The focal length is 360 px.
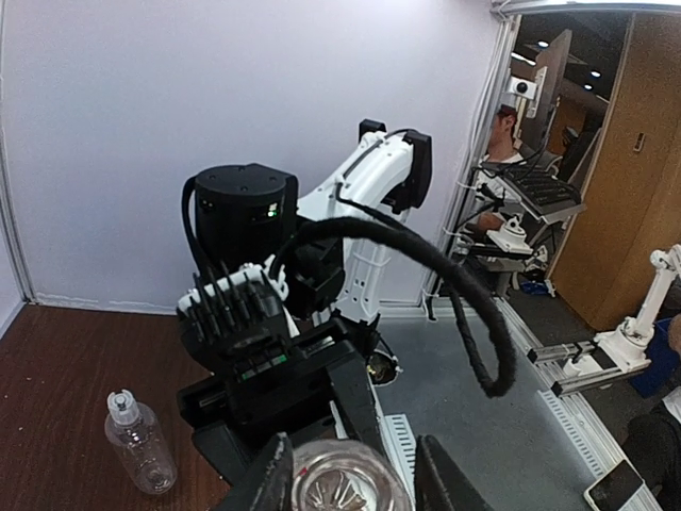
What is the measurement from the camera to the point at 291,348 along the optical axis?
178 millimetres

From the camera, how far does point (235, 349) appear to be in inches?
4.84

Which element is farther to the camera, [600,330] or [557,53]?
[600,330]

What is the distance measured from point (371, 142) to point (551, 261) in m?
3.128

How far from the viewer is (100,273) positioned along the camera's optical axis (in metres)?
0.673

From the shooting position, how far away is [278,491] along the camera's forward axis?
0.075m

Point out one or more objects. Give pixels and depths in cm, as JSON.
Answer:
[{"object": "slim bottle", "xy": [344, 484], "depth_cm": 11.4}]

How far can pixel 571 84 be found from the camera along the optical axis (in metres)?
3.208

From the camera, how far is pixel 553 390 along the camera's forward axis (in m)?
0.687

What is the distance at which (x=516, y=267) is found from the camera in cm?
148.7

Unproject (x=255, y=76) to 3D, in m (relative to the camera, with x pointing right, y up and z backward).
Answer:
(-0.166, 0.335, -0.557)

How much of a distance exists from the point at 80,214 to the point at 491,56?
2.986ft

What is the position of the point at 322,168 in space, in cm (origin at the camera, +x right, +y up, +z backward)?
(-5.2, 18.7, -67.1)

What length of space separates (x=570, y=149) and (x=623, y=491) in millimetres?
2977

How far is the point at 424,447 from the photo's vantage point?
0.277 ft

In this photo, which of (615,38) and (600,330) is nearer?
(600,330)

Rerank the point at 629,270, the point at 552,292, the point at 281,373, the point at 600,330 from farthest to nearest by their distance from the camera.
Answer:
the point at 552,292, the point at 600,330, the point at 629,270, the point at 281,373

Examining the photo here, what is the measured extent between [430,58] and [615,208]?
96.28 inches
